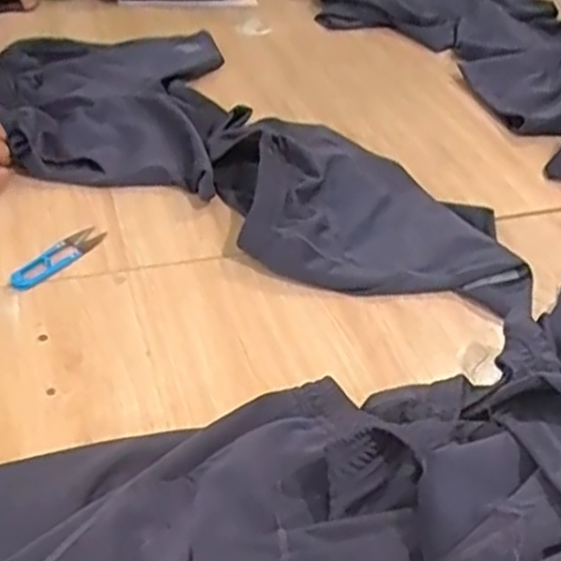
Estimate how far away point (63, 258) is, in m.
0.77
